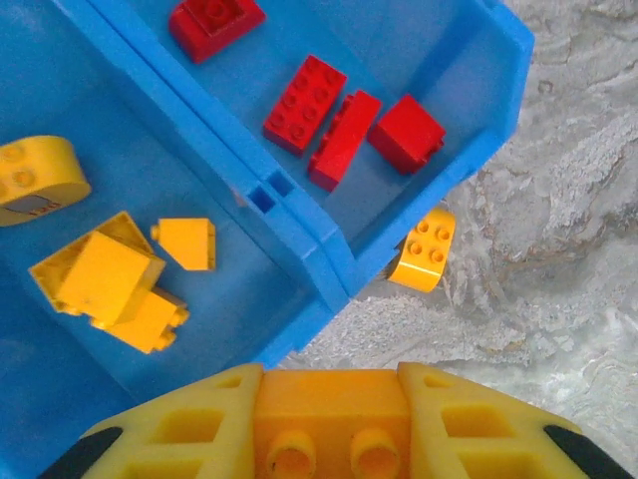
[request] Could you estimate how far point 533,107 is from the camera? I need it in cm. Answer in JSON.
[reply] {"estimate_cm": 31.9}
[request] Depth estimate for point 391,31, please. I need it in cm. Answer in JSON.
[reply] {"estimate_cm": 25.2}
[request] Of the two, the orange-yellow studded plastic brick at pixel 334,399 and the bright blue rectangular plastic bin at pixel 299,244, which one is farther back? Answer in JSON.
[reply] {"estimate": "bright blue rectangular plastic bin"}
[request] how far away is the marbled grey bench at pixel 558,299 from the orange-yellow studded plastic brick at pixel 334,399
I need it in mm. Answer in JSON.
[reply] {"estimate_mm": 288}
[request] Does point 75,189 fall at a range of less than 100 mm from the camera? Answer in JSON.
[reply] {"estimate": false}
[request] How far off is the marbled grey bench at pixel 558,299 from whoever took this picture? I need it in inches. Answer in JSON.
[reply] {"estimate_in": 11.8}
